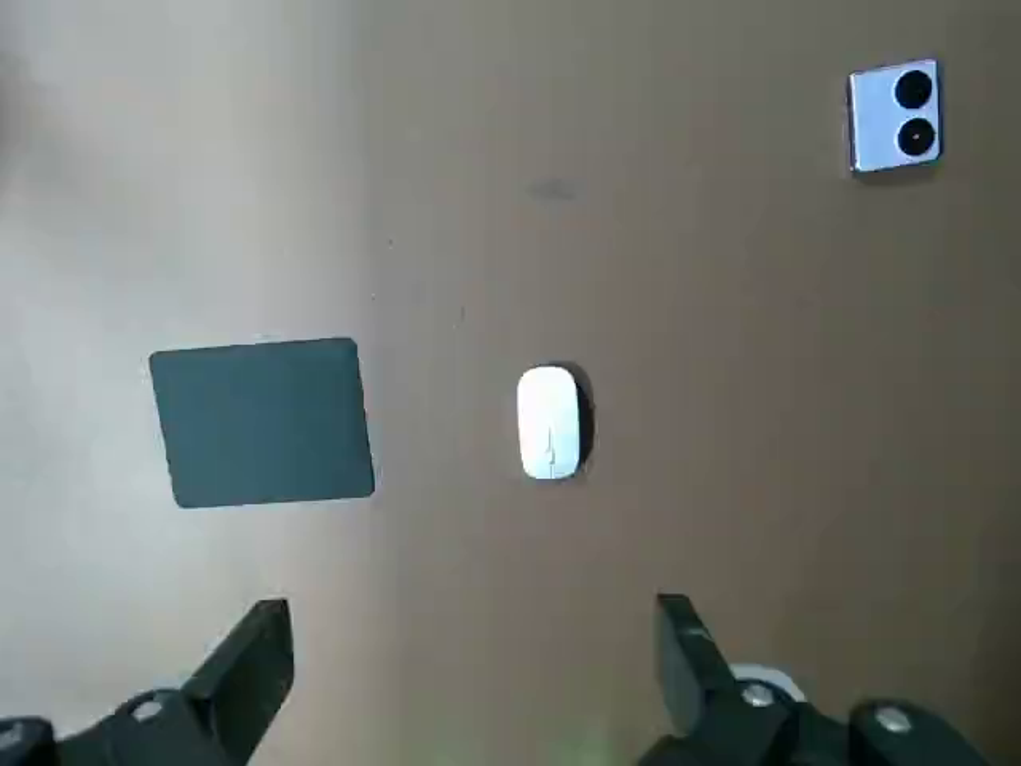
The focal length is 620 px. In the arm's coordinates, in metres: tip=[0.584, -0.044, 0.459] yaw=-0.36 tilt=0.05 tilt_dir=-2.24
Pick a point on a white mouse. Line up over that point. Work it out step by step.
White mouse: pixel (547, 390)
Where the gripper would land: (513, 364)
Error right in the image ≈ 0.034 m
Error up in the image ≈ -0.024 m
Image right, in the arm's axes = (cos(yaw), sin(yaw)) = (cos(-0.36), sin(-0.36)) = (0.936, -0.352)
Image up, in the arm's axes = (-sin(yaw), cos(yaw)) = (0.352, 0.936)
Move = error right × image right + error up × image up = 0.034 × (0.936, -0.352) + (-0.024) × (0.352, 0.936) = (0.023, -0.034) m
Target = tip + move = (0.584, -0.044) + (0.023, -0.034) = (0.607, -0.078) m
Length of the move = √(0.023² + (-0.034)²) = 0.041 m
Lined up before moving (within 0.02 m)? 0.041 ≥ 0.02, so no
